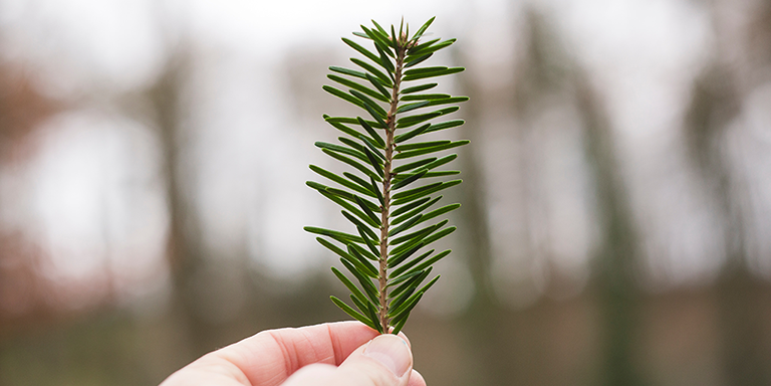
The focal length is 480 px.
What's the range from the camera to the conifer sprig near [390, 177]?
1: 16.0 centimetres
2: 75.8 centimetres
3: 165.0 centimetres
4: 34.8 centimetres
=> 1
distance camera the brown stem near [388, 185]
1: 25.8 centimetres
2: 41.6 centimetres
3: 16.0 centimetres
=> 3
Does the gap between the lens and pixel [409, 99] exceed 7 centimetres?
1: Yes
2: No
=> 1
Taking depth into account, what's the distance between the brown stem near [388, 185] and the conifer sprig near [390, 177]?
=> 0.3 centimetres
